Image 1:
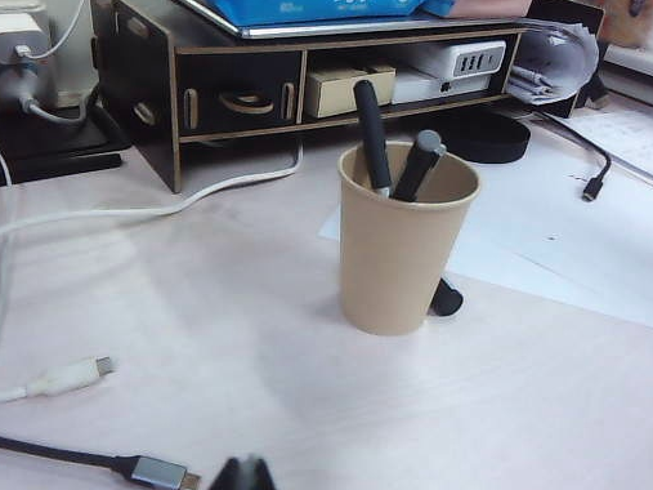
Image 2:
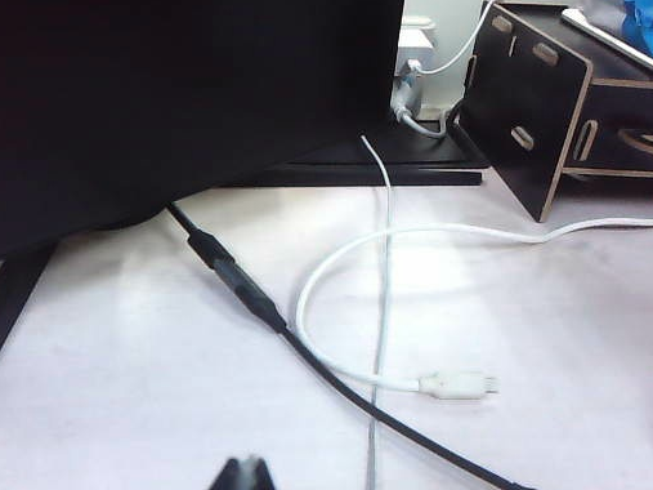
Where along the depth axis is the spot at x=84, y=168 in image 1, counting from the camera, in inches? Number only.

18.2

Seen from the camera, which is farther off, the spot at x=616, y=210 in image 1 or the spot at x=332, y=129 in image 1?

spot at x=332, y=129 in image 1

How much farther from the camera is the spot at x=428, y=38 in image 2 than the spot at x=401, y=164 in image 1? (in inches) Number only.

9.3

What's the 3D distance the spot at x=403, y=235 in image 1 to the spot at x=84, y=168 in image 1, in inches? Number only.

11.5

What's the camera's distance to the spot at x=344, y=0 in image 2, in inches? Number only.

14.2

